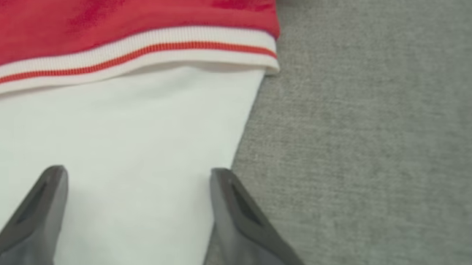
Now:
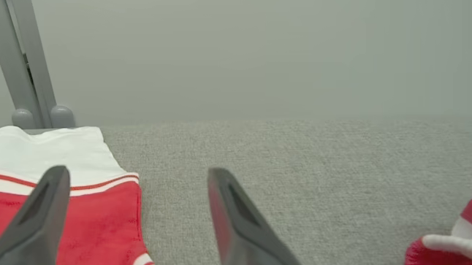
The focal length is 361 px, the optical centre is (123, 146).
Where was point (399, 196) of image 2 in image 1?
out of view
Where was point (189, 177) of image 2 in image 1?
out of view
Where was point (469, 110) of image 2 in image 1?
out of view
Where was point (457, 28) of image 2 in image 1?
out of view
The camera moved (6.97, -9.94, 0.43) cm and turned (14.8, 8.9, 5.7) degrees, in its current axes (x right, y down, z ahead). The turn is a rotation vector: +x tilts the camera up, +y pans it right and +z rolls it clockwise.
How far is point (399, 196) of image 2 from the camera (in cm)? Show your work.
Same point in image 1: out of view, so can't triangulate
Depth ≈ 21.6 cm
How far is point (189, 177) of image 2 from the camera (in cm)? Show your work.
Same point in image 1: out of view, so can't triangulate
Depth ≈ 25.0 cm
